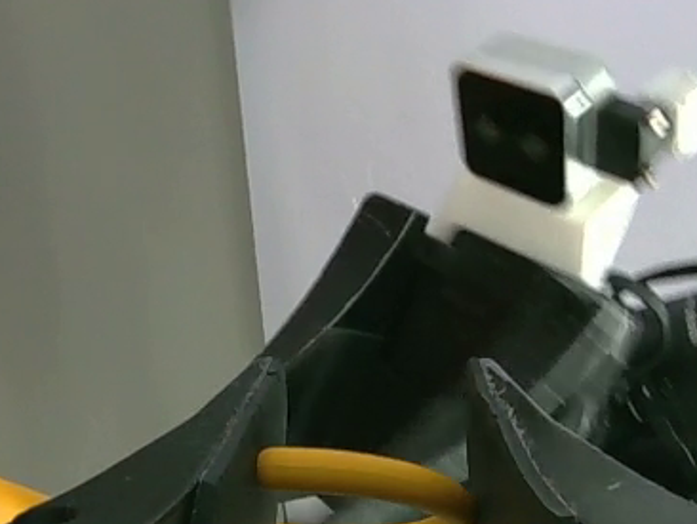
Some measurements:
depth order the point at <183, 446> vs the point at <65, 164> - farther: The point at <65, 164>.
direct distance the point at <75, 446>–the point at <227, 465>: 60.8 centimeters.
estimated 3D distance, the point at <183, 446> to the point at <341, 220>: 82.2 centimeters.
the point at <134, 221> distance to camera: 73.9 centimeters.
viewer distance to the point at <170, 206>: 78.6 centimeters.
